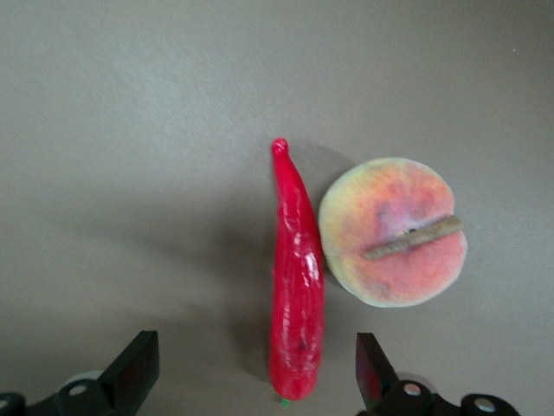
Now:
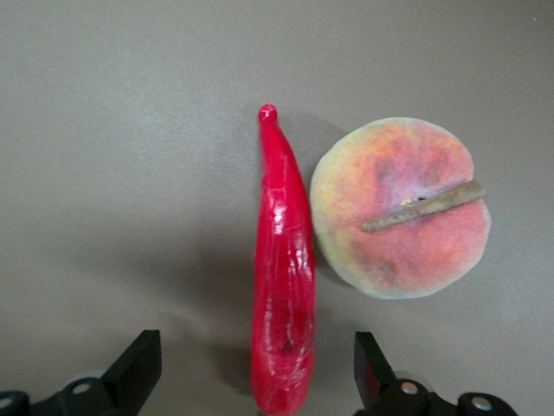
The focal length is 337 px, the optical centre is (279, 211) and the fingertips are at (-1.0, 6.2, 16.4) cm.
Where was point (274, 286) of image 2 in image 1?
[291, 299]
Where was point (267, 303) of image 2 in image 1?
[285, 312]
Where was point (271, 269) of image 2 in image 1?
[288, 286]
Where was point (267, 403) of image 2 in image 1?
[284, 389]
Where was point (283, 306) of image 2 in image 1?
[298, 314]
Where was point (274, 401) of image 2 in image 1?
[290, 388]
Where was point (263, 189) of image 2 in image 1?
[279, 218]
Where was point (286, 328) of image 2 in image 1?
[301, 331]
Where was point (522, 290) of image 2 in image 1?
[496, 287]
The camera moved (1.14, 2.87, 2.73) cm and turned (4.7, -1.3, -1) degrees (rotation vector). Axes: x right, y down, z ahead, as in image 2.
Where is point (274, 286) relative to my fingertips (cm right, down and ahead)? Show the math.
In image 1: (291, 299)
Lens distortion: small
Without the rotation = (291, 299) rotated by (-4.7, 1.3, 1) degrees = (297, 330)
Disparity in y = 330 - 286 = 44 px
Pixels from centre = 330 - 211 = 119 px
Depth = (focal length * move down - pixels from centre * move ahead) / disparity = (337 * 2.87 - 119 * 2.73) / 44 = (967.19 - 324.87) / 44 = 642.32 / 44 = 14.6 cm
Right of the camera = (x - centre x) * depth / focal length = (274 - 279) * 14.6 / 337 = -0.2 cm
Down from the camera = (y - centre y) * depth / focal length = (286 - 211) * 14.6 / 337 = 3.2 cm
From the fingertips = (right, down, depth) - fingertips = (-0.2, 3.2, 14.6) - (-1.0, 6.2, 16.4) = (0.8, -3.0, -1.8) cm
Between the fingers? no
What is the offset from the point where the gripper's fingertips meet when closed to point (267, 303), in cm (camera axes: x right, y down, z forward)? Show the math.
In image 1: (285, 312)
Lens distortion: small
Without the rotation = (285, 312) rotated by (-4.7, 1.3, 1) degrees = (291, 343)
Disparity in y = 343 - 303 = 40 px
Pixels from centre = 343 - 211 = 132 px
Depth = (focal length * move down - pixels from centre * move ahead) / disparity = (337 * 2.87 - 132 * 2.73) / 40 = (967.19 - 360.36) / 40 = 606.83 / 40 = 15.2 cm
Right of the camera = (x - centre x) * depth / focal length = (267 - 279) * 15.2 / 337 = -0.5 cm
Down from the camera = (y - centre y) * depth / focal length = (303 - 211) * 15.2 / 337 = 4.1 cm
From the fingertips = (right, down, depth) - fingertips = (-0.5, 4.1, 15.2) - (-1.0, 6.2, 16.4) = (0.5, -2.1, -1.2) cm
Between the fingers? no
